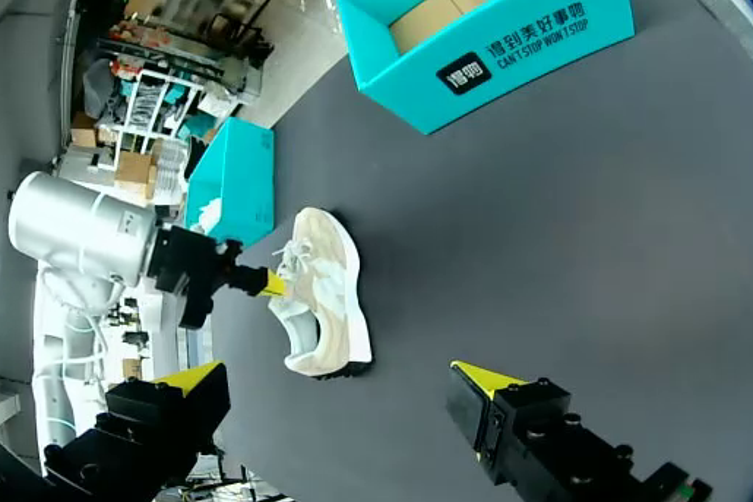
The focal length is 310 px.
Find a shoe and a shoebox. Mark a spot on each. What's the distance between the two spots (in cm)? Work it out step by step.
Shoe: at (320, 315), depth ≈ 42.3 cm
Shoebox: at (228, 202), depth ≈ 64.7 cm
Difference across the image ≈ 29.8 cm
Depth difference = 64.7 − 42.3 = 22.4 cm
Distance = √(difference across the image² + depth difference²) = √(29.8² + 22.4²) = 37.3 cm
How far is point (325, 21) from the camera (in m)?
2.287
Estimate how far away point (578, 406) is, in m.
0.220
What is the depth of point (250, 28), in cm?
336.8
